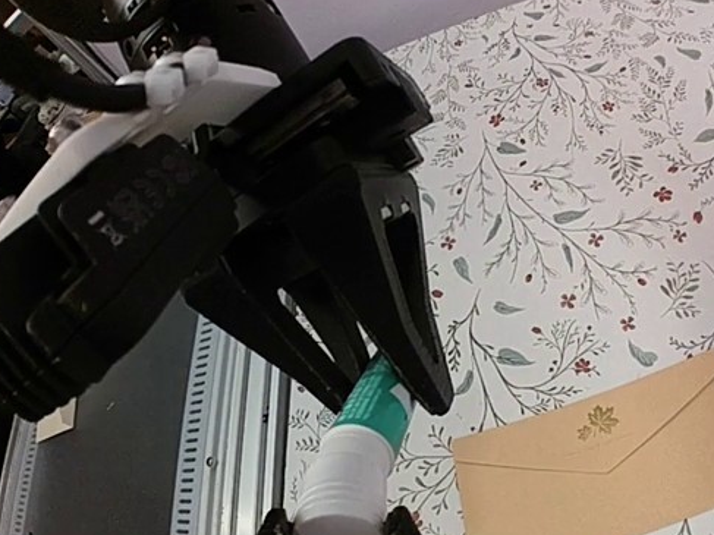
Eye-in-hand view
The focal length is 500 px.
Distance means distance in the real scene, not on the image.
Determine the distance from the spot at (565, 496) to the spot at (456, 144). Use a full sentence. Measured in 3D, the distance from the spot at (565, 496) to the spot at (456, 144) is 376 mm.
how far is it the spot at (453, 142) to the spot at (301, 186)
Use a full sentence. From the spot at (453, 142) to the spot at (301, 186) it is 449 mm.
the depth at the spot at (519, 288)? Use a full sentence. The distance from the camera to the spot at (519, 288) is 413 mm.
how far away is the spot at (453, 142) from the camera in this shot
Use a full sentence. From the look of it, the spot at (453, 142) is 539 mm from the camera.
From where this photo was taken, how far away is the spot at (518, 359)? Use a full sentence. Seen from the camera, the spot at (518, 359) lies at a depth of 382 mm.
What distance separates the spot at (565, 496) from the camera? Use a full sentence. The camera is separated from the spot at (565, 496) by 308 mm.
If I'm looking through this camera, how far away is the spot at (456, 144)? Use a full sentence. The estimated depth of the spot at (456, 144) from the camera is 536 mm.
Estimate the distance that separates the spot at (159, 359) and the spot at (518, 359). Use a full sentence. A straight line from the spot at (159, 359) to the spot at (518, 359) would be 429 mm long.
